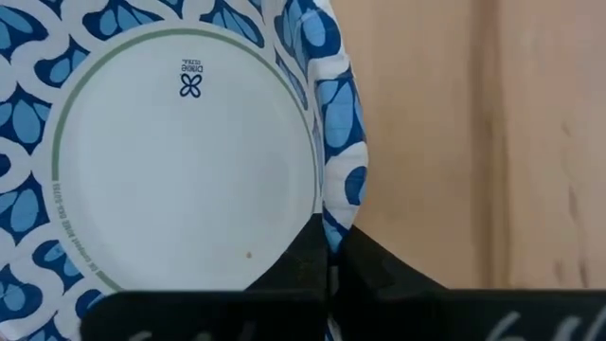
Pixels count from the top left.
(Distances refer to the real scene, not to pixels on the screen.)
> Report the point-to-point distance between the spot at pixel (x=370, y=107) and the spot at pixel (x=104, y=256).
Between the spot at pixel (x=370, y=107) and the spot at pixel (x=104, y=256), the distance is 13.6 centimetres.
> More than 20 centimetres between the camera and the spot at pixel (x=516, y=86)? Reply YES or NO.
NO
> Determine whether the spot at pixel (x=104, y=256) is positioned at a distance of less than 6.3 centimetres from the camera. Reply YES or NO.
NO
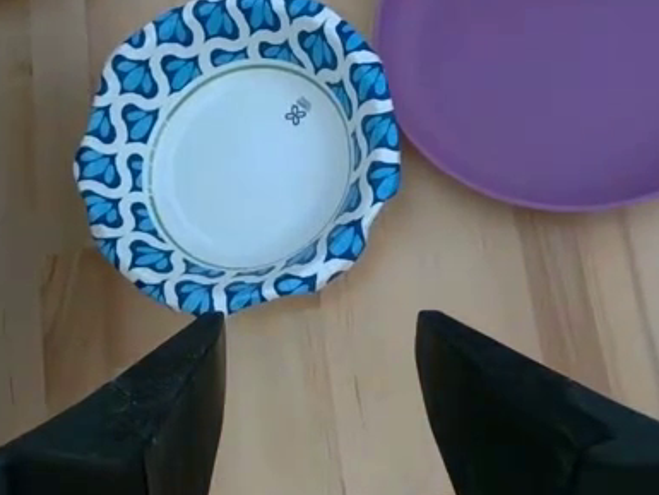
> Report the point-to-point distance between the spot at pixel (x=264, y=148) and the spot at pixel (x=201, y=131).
Between the spot at pixel (x=264, y=148) and the spot at pixel (x=201, y=131), the distance is 4.4 centimetres.
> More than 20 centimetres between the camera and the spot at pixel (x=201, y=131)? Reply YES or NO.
YES
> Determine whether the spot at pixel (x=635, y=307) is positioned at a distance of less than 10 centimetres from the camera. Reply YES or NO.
NO
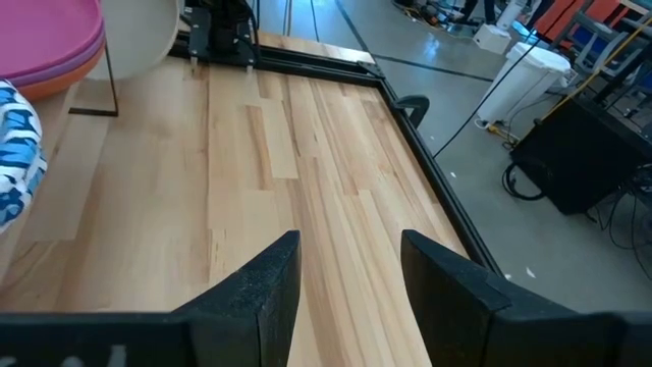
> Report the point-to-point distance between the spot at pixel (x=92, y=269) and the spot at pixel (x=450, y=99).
Between the spot at pixel (x=92, y=269) and the spot at pixel (x=450, y=99), the distance is 305.0 centimetres.
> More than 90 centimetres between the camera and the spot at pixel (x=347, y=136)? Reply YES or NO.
NO
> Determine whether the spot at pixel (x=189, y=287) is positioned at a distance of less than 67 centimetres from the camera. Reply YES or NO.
YES
